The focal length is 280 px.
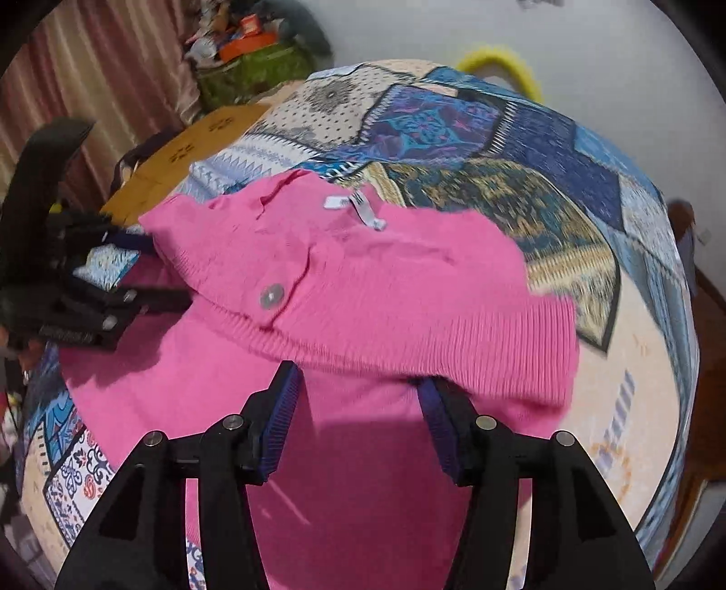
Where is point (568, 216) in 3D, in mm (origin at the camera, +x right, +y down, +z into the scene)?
(170, -67, 168)

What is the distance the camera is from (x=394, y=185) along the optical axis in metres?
0.21

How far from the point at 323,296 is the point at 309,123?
43.0cm

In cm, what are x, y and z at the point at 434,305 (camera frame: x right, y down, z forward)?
(3.8, 0.2, 13.1)

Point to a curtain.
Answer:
(91, 91)

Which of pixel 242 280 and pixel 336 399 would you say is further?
pixel 242 280

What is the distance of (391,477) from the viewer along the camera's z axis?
0.347 ft

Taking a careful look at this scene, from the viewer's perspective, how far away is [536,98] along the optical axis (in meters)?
0.74

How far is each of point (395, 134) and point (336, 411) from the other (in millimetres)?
370

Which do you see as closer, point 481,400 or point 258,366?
point 481,400

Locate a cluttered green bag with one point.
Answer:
[254, 64]

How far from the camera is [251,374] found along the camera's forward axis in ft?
0.44

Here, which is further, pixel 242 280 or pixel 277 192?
pixel 277 192

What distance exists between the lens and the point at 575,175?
0.27 metres

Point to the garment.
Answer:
(363, 282)

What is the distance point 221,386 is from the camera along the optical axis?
0.14 meters

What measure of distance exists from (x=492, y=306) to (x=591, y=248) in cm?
12.1

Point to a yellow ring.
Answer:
[504, 64]

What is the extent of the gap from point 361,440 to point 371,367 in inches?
1.34

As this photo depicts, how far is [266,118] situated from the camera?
1.443 ft

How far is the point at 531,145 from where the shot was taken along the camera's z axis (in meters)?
0.30
